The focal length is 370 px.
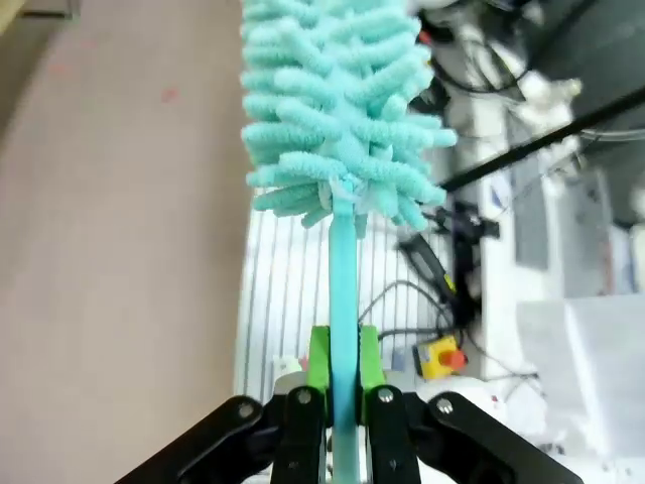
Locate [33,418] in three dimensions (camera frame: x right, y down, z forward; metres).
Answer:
(-0.372, 0.221, 0.326)

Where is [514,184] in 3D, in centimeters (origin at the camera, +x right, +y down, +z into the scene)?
(48.4, -16.0, 83.1)

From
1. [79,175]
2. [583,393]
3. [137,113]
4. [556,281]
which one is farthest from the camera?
[556,281]

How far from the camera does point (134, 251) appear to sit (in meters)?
0.43

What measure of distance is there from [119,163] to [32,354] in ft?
0.92

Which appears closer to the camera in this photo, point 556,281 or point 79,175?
point 79,175

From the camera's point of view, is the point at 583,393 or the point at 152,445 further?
the point at 583,393

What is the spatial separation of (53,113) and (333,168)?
0.52 meters

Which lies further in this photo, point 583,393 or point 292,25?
point 583,393

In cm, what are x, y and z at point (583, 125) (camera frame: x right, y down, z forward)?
(30.2, -14.2, 33.3)

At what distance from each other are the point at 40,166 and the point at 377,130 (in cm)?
49.7

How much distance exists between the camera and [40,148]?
1.277 feet

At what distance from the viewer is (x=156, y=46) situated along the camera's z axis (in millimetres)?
487

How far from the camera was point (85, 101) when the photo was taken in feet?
1.40

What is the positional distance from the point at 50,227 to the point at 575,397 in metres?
0.88

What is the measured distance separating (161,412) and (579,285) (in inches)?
37.00

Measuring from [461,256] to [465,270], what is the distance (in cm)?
3.4

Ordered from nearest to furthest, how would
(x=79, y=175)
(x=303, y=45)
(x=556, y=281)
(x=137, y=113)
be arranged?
1. (x=303, y=45)
2. (x=79, y=175)
3. (x=137, y=113)
4. (x=556, y=281)

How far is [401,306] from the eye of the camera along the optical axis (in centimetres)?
75.1

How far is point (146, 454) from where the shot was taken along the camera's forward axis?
383 millimetres

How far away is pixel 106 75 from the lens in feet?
1.46

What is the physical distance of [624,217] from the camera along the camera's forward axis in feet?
4.32

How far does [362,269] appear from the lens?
725 millimetres
